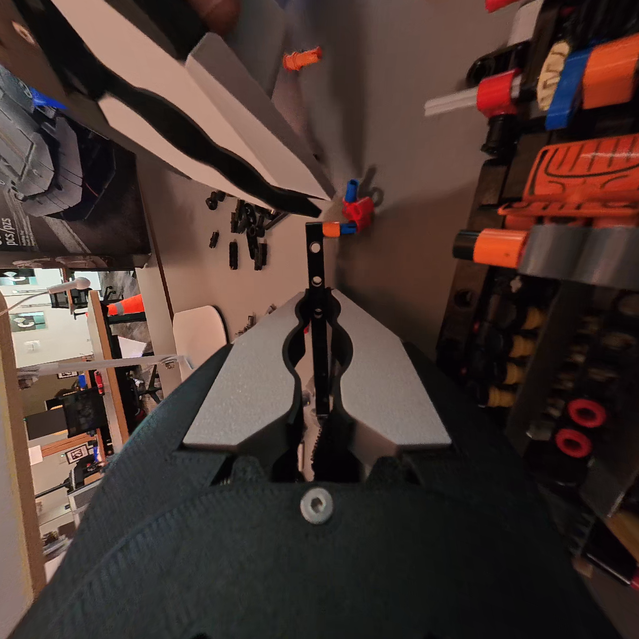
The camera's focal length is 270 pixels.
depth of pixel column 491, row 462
About 60 millimetres.
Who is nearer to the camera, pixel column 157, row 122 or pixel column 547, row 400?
Pixel column 547, row 400.
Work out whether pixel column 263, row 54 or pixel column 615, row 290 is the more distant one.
Pixel column 263, row 54.
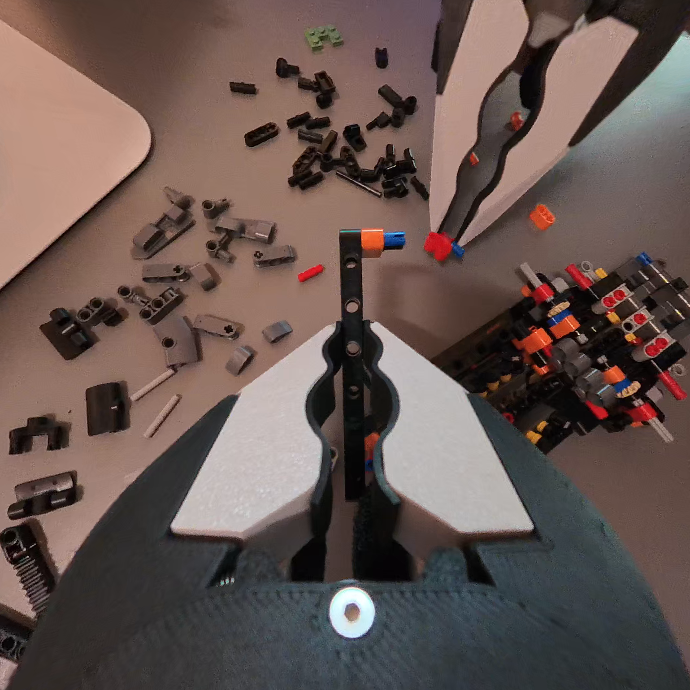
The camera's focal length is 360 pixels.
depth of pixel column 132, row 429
About 183 millimetres.
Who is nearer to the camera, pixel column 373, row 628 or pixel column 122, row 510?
Pixel column 373, row 628.
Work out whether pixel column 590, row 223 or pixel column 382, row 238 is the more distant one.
Pixel column 590, row 223.
